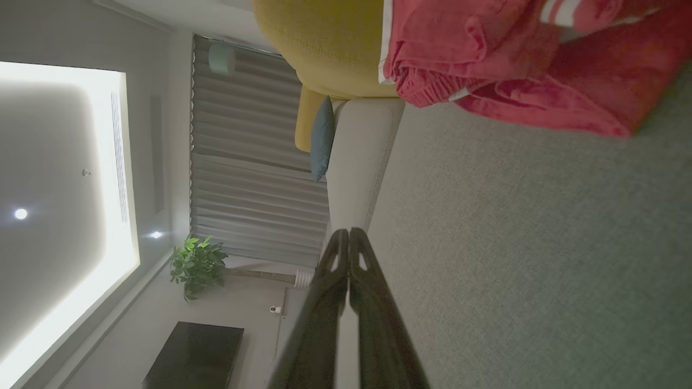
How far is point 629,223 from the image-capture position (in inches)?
4.23

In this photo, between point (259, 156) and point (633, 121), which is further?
point (259, 156)

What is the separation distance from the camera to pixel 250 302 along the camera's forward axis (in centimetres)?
349.2

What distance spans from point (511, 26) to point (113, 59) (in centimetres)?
346.0

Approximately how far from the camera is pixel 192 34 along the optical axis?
3055 mm

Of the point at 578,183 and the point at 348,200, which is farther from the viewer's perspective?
the point at 348,200

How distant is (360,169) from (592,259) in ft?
2.047

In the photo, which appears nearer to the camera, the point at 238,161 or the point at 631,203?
the point at 631,203

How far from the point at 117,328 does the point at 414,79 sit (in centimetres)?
375.8

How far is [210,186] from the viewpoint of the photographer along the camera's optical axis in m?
3.867

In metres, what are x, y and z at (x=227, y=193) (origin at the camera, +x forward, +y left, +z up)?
(3.940, 1.774, 0.344)

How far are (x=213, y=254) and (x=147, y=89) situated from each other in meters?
2.101

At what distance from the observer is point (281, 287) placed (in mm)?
3829

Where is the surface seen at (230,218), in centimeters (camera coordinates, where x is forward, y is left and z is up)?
(410.7, 180.6, -2.7)

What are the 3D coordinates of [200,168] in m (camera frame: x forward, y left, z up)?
(3.748, 2.070, 0.681)

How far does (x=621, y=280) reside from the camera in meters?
0.108

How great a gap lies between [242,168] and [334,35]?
3676 mm

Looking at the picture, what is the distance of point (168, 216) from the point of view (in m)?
3.874

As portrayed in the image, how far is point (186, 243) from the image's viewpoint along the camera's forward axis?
3594 millimetres

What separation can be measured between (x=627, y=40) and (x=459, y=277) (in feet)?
0.518

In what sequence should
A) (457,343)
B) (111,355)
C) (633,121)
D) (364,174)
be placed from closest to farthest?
(633,121), (457,343), (364,174), (111,355)

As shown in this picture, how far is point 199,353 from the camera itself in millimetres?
2634

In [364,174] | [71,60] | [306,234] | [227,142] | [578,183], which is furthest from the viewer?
[306,234]
